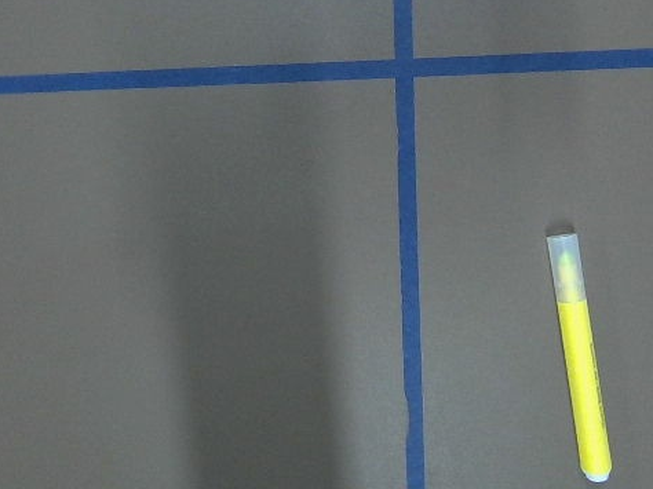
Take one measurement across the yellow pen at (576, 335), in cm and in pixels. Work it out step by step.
Actual span ≈ 13.4 cm
Opposite edges: (561, 234), (598, 481)
Apparent span = √((598 - 561)² + (481 - 234)²) = 250 px
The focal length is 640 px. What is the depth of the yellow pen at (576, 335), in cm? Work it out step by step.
Depth = focal length × actual span / apparent span = 640 × 13.4 / 250 = 34.3 cm
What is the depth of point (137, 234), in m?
0.363
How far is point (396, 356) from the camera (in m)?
0.356
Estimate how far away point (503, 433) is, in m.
0.355
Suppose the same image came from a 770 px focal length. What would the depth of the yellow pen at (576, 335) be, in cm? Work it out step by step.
Depth = focal length × actual span / apparent span = 770 × 13.4 / 250 = 41.3 cm
